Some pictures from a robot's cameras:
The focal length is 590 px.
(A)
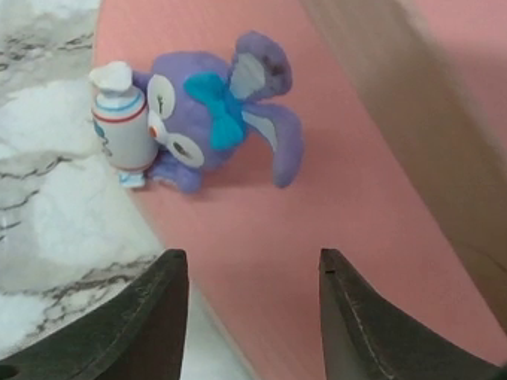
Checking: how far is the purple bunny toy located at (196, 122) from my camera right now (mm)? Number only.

163

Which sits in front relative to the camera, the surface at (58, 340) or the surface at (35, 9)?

surface at (58, 340)

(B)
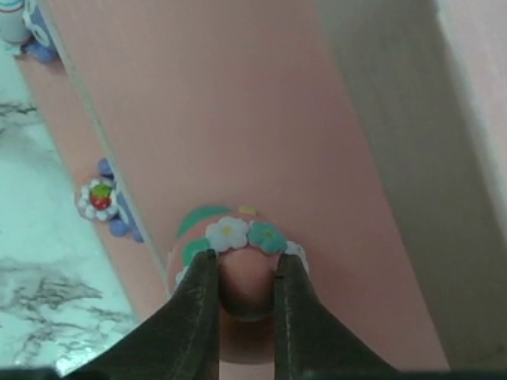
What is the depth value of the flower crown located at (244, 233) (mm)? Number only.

155

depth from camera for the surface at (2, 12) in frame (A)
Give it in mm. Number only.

228

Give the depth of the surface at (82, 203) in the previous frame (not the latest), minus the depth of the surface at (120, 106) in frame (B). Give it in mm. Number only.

31

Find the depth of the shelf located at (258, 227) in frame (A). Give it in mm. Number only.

218

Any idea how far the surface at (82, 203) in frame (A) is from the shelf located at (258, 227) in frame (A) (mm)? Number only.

69

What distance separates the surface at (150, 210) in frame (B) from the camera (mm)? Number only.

203

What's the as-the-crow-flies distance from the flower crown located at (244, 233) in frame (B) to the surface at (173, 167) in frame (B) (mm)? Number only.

58

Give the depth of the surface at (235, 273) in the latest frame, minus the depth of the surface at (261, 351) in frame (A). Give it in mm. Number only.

-70

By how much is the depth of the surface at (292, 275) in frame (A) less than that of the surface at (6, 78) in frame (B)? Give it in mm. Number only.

144

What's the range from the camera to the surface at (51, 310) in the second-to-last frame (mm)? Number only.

220

